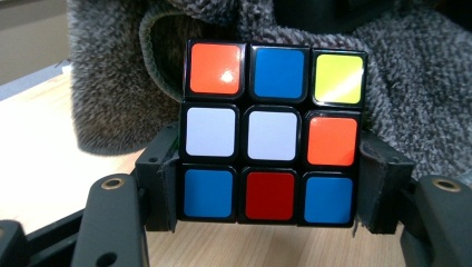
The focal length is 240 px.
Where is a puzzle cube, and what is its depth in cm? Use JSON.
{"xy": [273, 132], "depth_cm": 8.2}
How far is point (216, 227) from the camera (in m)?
0.184
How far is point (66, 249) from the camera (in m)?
0.062
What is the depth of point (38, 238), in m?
0.060
